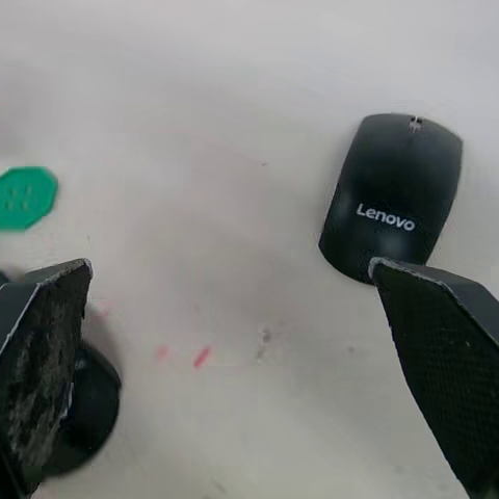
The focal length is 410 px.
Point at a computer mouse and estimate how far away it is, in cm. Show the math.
Location: (390, 197)
Edges: (338, 182), (446, 218)
Size in pixels = sqrt((446 - 338)**2 + (218 - 182)**2) = 114 px
Actual size ~ 5.3 cm
Depth = focal length * actual size / size in pixels = 410 * 5.3 / 114 = 19.1 cm
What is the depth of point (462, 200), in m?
0.210
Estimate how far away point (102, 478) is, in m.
0.166
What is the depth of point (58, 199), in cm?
24.0
